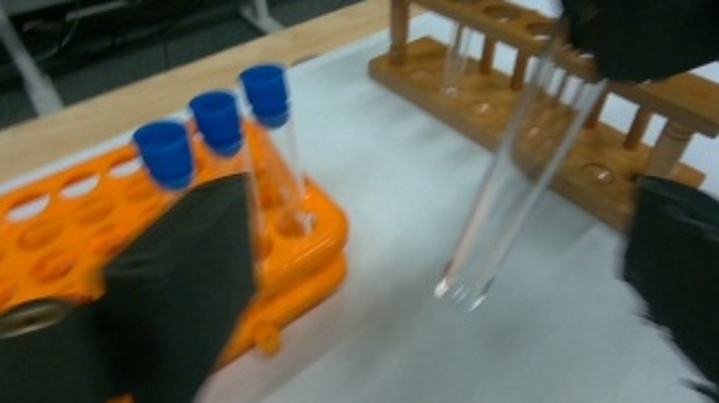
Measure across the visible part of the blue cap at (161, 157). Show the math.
True size ≈ 1.4 cm
Endpoints: (146, 165), (187, 145)
Apparent size = sqrt((187 - 146)^2 + (165 - 145)^2) = 46 px
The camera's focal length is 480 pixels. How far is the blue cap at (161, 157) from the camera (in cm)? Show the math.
Distance = focal length * true size / apparent size = 480 * 1.4 / 46 = 14.6 cm
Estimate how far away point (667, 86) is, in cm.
22.8
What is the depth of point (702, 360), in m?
0.072
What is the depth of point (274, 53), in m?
0.456
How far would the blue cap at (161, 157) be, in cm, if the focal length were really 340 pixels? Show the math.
Distance = focal length * true size / apparent size = 340 * 1.4 / 46 = 10.3 cm
